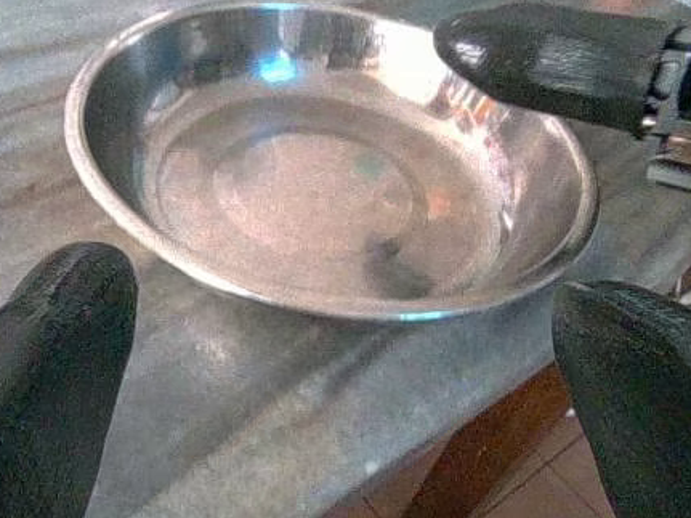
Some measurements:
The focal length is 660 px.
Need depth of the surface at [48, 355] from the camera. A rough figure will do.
Approximately 3 inches

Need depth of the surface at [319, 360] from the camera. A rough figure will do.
Approximately 6 inches

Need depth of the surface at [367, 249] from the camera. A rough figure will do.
Approximately 8 inches

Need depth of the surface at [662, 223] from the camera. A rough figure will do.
Approximately 9 inches

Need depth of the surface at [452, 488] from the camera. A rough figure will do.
Approximately 28 inches

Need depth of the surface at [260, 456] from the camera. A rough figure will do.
Approximately 6 inches

